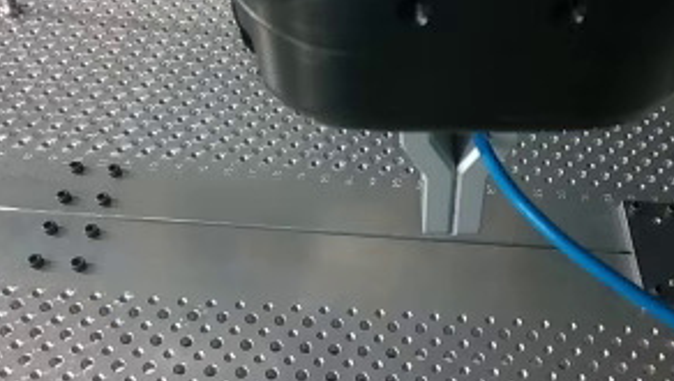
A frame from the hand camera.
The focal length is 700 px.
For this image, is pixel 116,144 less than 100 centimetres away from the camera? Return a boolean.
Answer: true
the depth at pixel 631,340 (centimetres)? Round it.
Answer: 49 centimetres
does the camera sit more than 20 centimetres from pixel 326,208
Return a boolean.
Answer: true
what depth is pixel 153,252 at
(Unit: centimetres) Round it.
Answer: 54 centimetres
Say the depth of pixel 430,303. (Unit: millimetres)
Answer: 510 millimetres
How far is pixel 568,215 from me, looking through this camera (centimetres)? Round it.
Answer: 56 centimetres
